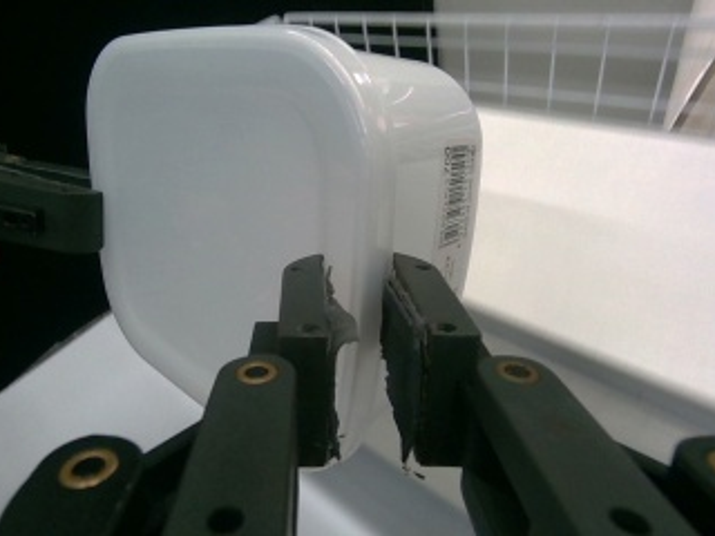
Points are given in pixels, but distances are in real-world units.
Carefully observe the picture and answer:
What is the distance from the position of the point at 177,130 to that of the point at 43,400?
0.42 metres

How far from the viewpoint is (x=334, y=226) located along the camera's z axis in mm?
110

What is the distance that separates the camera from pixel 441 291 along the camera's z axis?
9.1 cm

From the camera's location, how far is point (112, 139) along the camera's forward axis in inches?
6.99

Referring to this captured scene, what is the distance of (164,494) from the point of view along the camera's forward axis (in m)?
0.06

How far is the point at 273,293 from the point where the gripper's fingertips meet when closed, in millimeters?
42

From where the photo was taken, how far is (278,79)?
0.11 metres

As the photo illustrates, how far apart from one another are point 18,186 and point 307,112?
0.15 m

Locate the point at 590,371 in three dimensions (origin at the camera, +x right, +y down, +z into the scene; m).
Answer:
(0.076, 0.034, 0.166)

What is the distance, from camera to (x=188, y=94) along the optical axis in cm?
14.4

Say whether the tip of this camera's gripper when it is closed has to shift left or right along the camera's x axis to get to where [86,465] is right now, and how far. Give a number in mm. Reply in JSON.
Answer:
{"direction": "left", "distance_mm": 30}

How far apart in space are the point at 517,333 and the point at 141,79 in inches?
6.20

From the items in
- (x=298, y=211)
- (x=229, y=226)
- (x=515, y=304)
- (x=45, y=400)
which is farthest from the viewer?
(x=45, y=400)

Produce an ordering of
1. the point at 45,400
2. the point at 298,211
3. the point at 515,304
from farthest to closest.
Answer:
the point at 45,400
the point at 515,304
the point at 298,211

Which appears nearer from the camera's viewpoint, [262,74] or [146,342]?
[262,74]

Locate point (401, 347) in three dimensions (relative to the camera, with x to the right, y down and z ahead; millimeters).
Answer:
(8, 14, 88)

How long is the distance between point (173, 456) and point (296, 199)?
7.6cm

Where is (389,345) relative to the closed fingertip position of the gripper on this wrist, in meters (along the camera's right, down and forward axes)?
(0.008, 0.007, -0.016)

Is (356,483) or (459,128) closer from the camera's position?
(459,128)

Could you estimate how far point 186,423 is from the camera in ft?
1.33

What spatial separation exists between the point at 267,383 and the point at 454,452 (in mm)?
35

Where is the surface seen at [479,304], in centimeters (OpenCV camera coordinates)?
(4.5, 1.4, 18.7)

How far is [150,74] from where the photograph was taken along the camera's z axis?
155 mm

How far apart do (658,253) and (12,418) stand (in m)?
0.53

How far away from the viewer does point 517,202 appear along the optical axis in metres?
0.24

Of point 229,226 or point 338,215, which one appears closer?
point 338,215

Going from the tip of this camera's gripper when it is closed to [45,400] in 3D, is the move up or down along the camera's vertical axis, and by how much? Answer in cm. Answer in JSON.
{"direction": "down", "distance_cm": 12.2}
